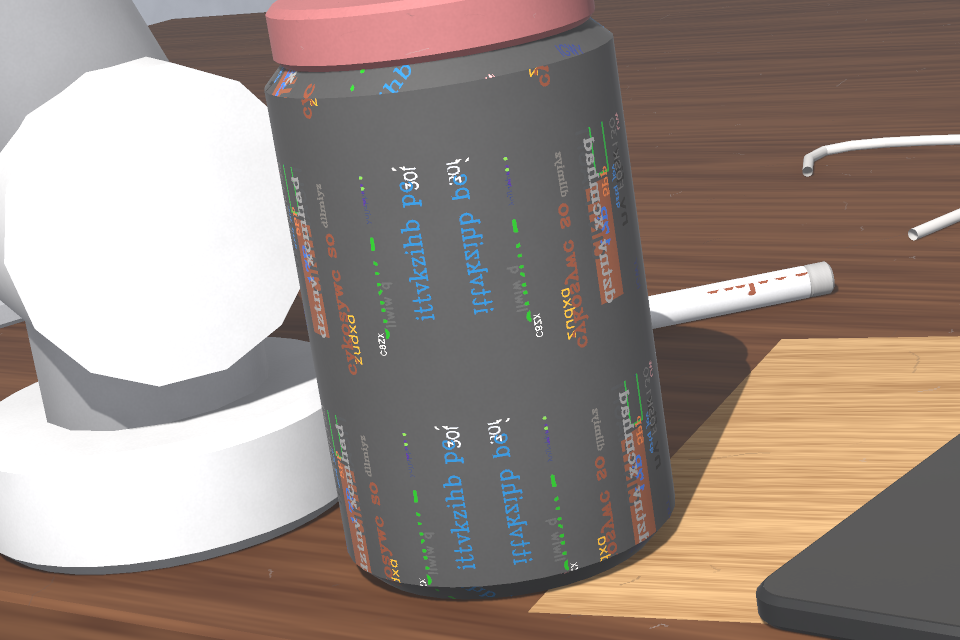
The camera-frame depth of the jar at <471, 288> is 47.9 cm.
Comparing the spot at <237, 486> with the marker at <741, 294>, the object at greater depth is the marker at <741, 294>.
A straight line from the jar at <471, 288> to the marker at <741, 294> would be 25.2 cm long.
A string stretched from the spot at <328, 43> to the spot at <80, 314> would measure 11.6 cm.
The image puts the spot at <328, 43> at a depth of 47.4 cm.
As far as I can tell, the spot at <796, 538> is 51.4 cm from the camera.
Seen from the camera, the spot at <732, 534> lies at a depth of 52.3 cm.
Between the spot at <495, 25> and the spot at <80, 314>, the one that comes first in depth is the spot at <495, 25>.
